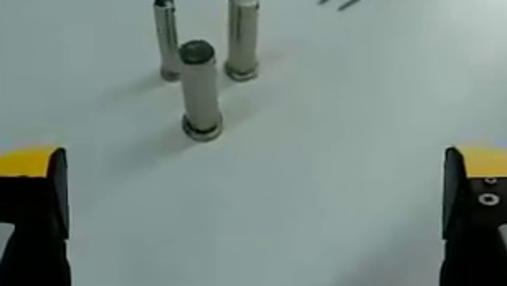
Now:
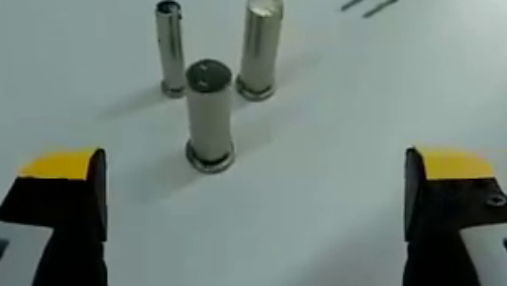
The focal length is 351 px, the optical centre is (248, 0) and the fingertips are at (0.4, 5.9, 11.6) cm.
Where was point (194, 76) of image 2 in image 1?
[184, 54]
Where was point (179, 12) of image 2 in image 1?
[172, 5]
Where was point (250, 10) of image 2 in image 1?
[231, 2]
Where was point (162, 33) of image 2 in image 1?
[160, 24]
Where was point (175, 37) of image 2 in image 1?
[170, 27]
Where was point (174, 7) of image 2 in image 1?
[168, 2]
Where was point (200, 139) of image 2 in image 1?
[194, 112]
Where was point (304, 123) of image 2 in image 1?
[283, 100]
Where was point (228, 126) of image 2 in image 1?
[216, 101]
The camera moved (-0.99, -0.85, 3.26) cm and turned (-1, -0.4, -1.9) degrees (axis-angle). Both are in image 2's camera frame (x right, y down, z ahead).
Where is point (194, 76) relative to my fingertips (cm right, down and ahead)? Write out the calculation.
Match in image 1: (184, 54)
Lens distortion: too large to triangulate
Estimated depth ≈ 13.8 cm
Right of the camera = (x - centre x) × depth / focal length = (194 - 248) × 13.8 / 351 = -2.1 cm
Down from the camera = (y - centre y) × depth / focal length = (76 - 0) × 13.8 / 351 = 3.0 cm
Offset = (right, down, depth) - fingertips = (-2.1, 3.0, 13.8) - (0.4, 5.9, 11.6) = (-2.5, -2.9, 2.2) cm
If I closed now, would that point be between the fingertips? no
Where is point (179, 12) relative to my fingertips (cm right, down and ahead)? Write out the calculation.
Match in image 1: (172, 5)
Lens distortion: small
With the camera's turn undone = (172, 5) rotated by (1, 0.4, 1.9) degrees = (175, -4)
Disparity in y = -4 - 12 = -16 px
Pixels from centre = -4 - 0 = -4 px
Depth = (focal length × move down - pixels from centre × move ahead) / disparity = (351 × (-0.85) - (-4) × 3.26) / (-16) = (-298.35 - (-13.04)) / (-16) = -285.31 / (-16) = 17.8 cm
Right of the camera = (x - centre x) × depth / focal length = (179 - 248) × 17.8 / 351 = -3.5 cm
Down from the camera = (y - centre y) × depth / focal length = (12 - 0) × 17.8 / 351 = 0.6 cm
Offset = (right, down, depth) - fingertips = (-3.5, 0.6, 17.8) - (0.4, 5.9, 11.6) = (-3.9, -5.3, 6.2) cm
If I closed now, would that point be between the fingertips? no
